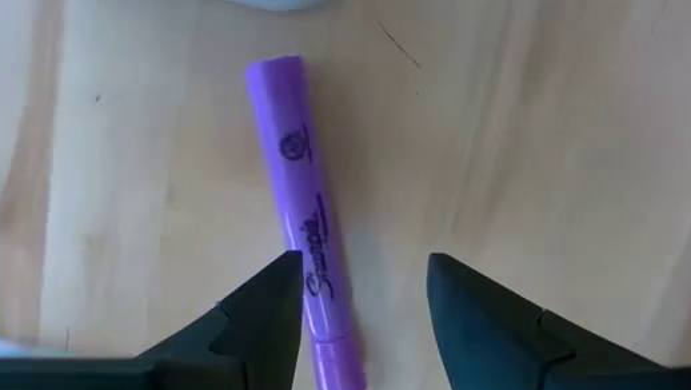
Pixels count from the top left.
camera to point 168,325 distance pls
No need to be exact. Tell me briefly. Approximately 16 cm.
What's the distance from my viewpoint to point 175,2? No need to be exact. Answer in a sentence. I'd estimate 14 cm.
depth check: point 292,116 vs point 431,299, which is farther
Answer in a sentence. My answer is point 292,116.
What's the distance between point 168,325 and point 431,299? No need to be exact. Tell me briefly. Best guess: 10 cm.
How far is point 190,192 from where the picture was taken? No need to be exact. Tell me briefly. Approximately 15 cm.
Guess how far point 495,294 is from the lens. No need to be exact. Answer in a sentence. I'd estimate 8 cm.
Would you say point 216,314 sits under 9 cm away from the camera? yes
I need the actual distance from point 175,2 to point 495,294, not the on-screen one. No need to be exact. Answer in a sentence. That's roughly 13 cm.
